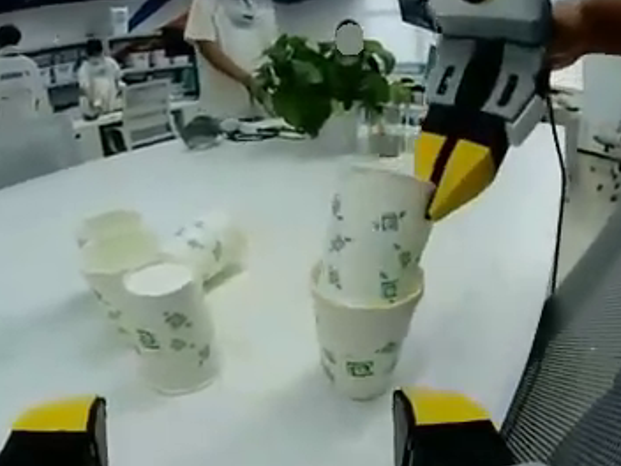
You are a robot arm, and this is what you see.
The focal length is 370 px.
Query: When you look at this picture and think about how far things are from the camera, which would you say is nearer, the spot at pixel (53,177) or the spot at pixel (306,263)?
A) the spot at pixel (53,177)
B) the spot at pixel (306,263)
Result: B) the spot at pixel (306,263)
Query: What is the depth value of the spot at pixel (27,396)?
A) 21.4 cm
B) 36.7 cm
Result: A) 21.4 cm
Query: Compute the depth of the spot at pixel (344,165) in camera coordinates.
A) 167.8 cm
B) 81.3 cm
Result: B) 81.3 cm
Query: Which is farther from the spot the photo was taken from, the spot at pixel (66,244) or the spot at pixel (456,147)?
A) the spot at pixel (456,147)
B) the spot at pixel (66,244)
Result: B) the spot at pixel (66,244)
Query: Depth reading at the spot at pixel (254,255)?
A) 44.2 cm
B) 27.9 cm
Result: A) 44.2 cm
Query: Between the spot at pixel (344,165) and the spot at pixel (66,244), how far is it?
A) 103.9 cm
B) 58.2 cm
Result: B) 58.2 cm
